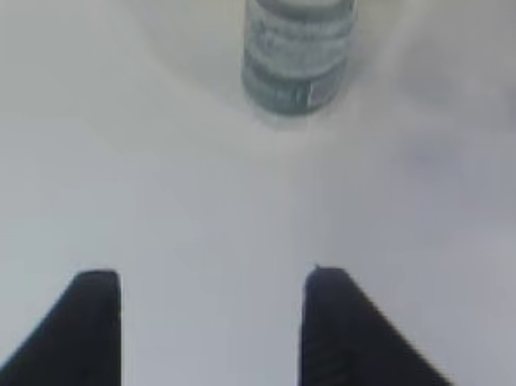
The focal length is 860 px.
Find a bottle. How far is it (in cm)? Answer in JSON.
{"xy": [301, 14], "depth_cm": 42.2}
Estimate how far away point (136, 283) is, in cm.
49.5
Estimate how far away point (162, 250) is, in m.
0.50
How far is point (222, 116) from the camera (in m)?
0.54
